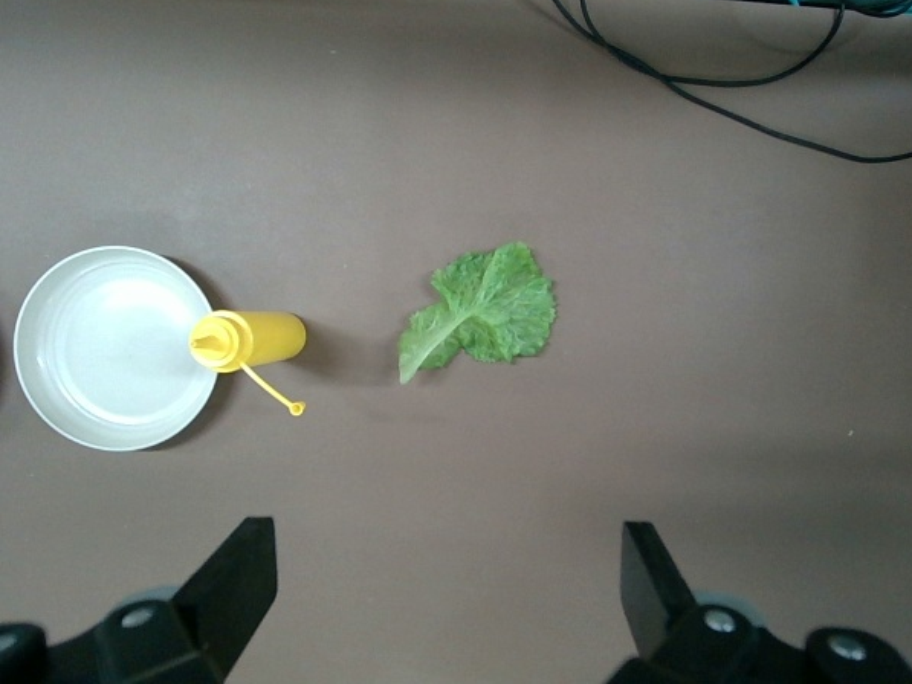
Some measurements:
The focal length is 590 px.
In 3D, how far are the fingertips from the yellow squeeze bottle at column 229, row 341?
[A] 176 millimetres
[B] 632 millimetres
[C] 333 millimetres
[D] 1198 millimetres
C
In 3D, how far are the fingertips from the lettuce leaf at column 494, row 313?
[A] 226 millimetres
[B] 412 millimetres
B
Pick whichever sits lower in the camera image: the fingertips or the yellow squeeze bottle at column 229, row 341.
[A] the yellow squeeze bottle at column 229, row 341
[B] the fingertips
B
